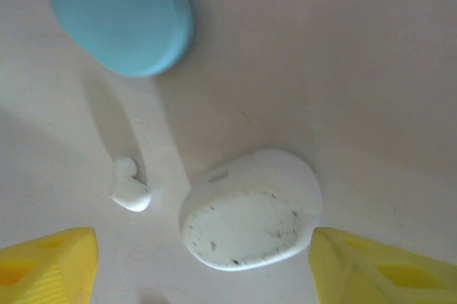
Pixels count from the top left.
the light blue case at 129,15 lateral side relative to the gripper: left
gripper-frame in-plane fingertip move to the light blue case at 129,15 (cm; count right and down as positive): (-3, -6)
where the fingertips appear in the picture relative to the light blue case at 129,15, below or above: below
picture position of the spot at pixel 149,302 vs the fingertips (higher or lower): lower
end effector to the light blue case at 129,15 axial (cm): 5
